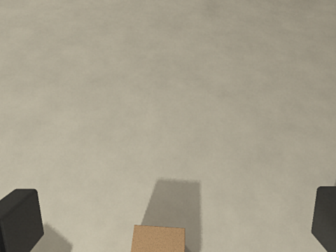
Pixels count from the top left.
Give me the range from the camera to point <173, 242>. Answer in a sentence.
From the viewpoint of this photo, point <173, 242> is 27.2 centimeters away.
Camera distance of point <242, 171>? Answer in a sentence.
Point <242, 171> lies at roughly 39.9 centimeters from the camera.
If I drew a straight line from point <244, 154> to point <242, 171>, how long would it be? Answer in a sentence.
distance from point <244, 154> to point <242, 171> is roughly 3.5 centimeters
Can you tell me whether point <27, 104> or point <17, 53> is closer to the camera? Answer in a sentence.
Checking point <27, 104> against point <17, 53>, the one with less depth is point <27, 104>.
Depth reading at point <199, 60>? Answer in a sentence.
The camera sees point <199, 60> at a depth of 56.7 centimeters.
Give me the depth of point <244, 154>. Answer in a sentence.
Along the camera's viewing axis, point <244, 154> is 42.0 centimeters out.
I'm wondering how far point <130, 226> is from point <27, 104>. Answer in a sentence.
The distance of point <27, 104> from point <130, 226> is about 30.9 centimeters.
What distance separates point <130, 226> from the camera? Answer in a sentence.
Point <130, 226> has a depth from the camera of 34.0 centimeters.
